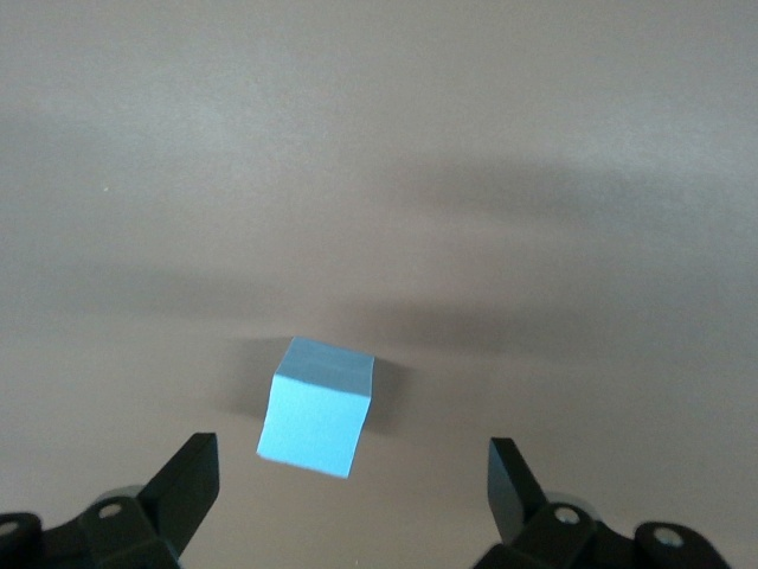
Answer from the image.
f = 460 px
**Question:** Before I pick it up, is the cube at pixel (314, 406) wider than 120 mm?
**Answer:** No.

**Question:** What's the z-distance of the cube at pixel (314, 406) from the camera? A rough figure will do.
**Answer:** Roughly 274 mm.

